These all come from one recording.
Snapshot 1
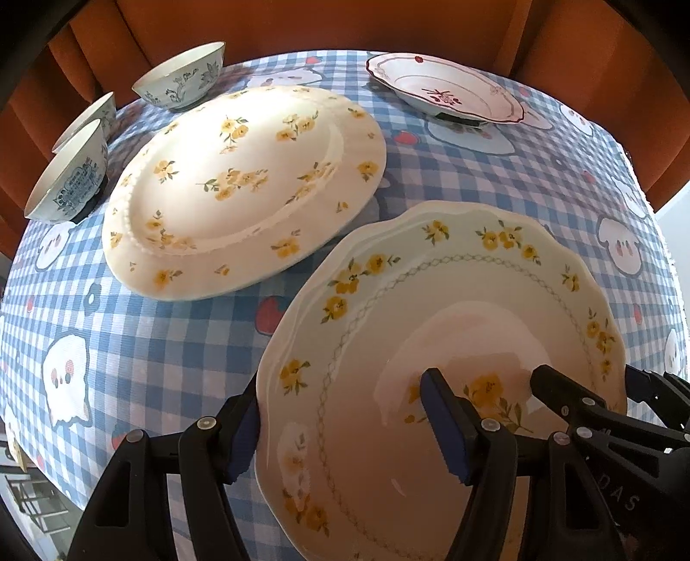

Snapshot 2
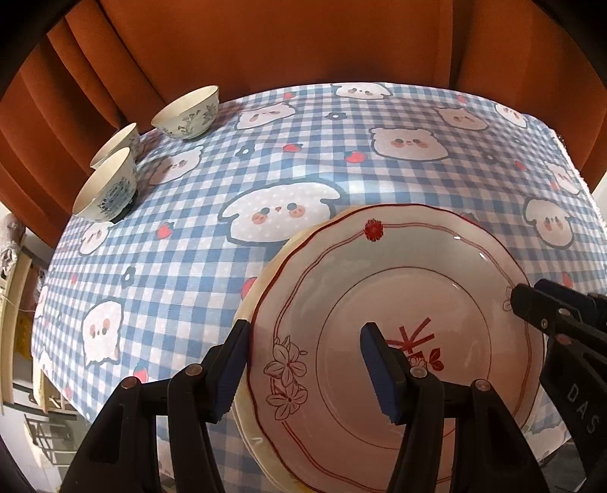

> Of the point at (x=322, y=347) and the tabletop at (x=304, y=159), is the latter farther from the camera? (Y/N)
Y
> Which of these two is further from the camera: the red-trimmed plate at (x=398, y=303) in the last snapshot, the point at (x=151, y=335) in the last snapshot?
the point at (x=151, y=335) in the last snapshot
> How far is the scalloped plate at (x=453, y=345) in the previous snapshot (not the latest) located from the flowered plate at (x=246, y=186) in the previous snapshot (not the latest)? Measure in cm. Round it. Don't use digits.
sixteen centimetres
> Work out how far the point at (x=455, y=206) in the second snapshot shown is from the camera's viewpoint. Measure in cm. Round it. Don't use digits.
nineteen centimetres
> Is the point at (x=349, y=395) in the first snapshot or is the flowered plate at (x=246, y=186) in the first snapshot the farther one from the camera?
the flowered plate at (x=246, y=186) in the first snapshot
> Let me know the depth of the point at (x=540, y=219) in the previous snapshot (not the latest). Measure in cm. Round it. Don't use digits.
seventeen centimetres
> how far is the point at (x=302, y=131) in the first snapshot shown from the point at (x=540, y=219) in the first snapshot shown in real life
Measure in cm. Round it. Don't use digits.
twenty centimetres
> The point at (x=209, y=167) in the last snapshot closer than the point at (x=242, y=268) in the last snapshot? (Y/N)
N
